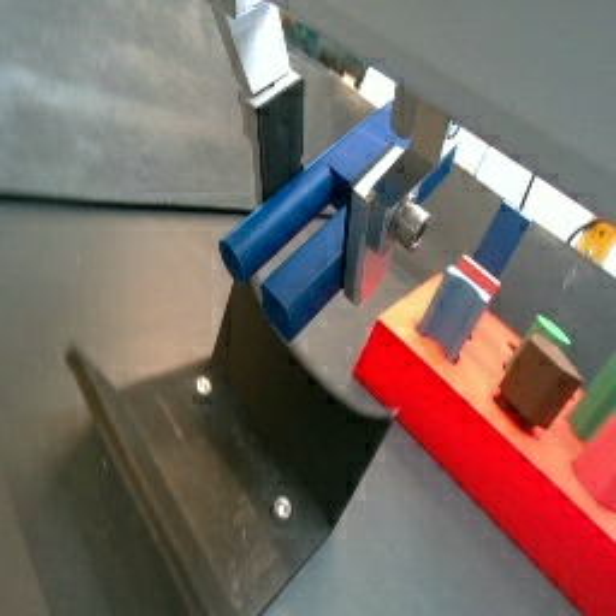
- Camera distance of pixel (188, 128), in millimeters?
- 421 mm, roughly.
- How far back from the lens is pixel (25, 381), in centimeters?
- Around 19.9 cm.
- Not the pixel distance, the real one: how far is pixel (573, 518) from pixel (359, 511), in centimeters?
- About 15.9 cm.
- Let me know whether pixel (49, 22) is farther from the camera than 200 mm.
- Yes
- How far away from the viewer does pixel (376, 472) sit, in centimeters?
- Approximately 27.3 cm.
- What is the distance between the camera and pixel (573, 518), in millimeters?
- About 265 mm from the camera.
